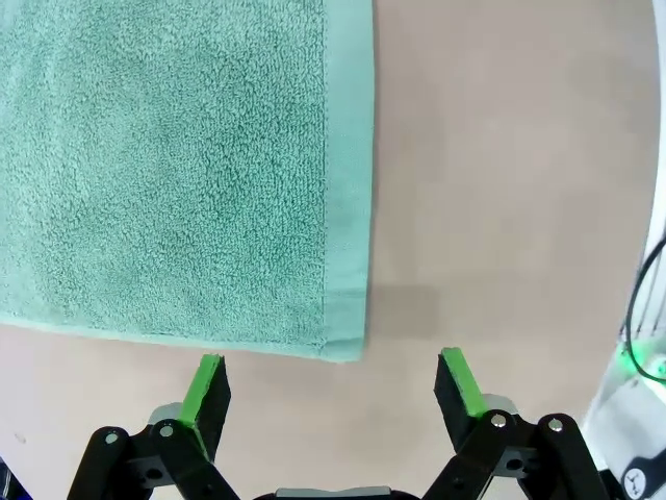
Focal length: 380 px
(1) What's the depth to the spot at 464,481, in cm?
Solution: 7.3cm
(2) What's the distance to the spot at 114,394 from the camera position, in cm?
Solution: 21.1cm
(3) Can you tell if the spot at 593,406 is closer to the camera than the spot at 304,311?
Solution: no
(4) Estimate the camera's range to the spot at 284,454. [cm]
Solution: 21.7cm
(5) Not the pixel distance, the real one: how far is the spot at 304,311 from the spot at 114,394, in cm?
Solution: 15.0cm
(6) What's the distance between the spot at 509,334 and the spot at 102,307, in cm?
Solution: 22.1cm
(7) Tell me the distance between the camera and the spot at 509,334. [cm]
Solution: 17.5cm
